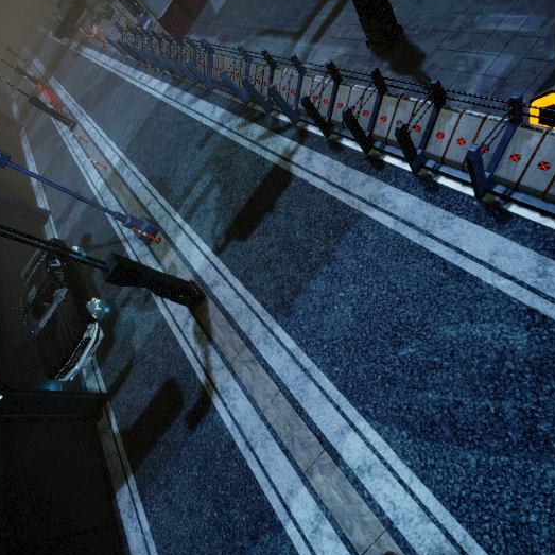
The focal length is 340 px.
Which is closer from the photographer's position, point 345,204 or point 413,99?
point 413,99

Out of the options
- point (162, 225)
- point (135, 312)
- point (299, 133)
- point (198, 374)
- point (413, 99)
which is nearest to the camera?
point (413, 99)

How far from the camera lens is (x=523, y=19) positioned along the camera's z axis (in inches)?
241

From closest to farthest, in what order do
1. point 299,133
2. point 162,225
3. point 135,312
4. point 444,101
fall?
1. point 444,101
2. point 299,133
3. point 135,312
4. point 162,225

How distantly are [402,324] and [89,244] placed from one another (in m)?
12.2

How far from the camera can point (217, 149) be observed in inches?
400

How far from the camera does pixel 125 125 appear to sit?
48.4 feet

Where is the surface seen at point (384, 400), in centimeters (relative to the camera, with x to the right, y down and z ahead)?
(165, 190, 559)

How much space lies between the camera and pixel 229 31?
1204cm

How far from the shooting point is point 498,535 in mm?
4493

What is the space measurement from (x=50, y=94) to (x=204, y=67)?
19.3 metres

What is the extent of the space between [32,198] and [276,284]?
19.0m

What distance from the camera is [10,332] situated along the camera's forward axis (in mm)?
9993

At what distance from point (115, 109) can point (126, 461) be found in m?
15.8

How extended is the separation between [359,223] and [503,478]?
4312mm

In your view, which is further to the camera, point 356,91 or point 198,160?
point 198,160

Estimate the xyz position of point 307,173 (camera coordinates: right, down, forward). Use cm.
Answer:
(68, -245, 785)

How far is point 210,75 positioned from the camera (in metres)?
11.0

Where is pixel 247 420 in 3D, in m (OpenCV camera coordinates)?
(-0.60, 2.77, 6.81)

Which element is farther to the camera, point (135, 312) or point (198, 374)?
point (135, 312)

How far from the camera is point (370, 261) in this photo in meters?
6.37

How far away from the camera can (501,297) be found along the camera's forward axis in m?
5.13

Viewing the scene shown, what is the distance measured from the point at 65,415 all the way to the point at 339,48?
1170cm
